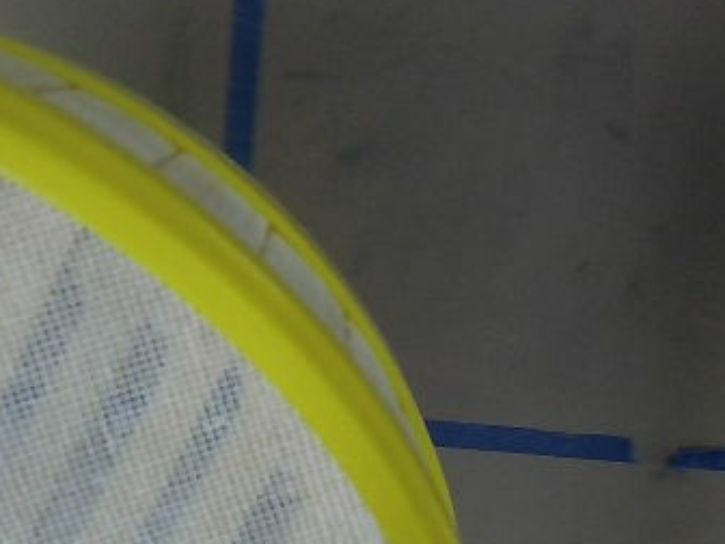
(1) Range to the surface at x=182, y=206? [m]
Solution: 0.11 m
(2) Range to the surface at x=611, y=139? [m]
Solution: 0.35 m
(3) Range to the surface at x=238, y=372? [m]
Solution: 0.15 m
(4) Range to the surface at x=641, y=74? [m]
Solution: 0.35 m
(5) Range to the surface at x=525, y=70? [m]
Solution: 0.35 m
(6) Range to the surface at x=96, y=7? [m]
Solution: 0.34 m
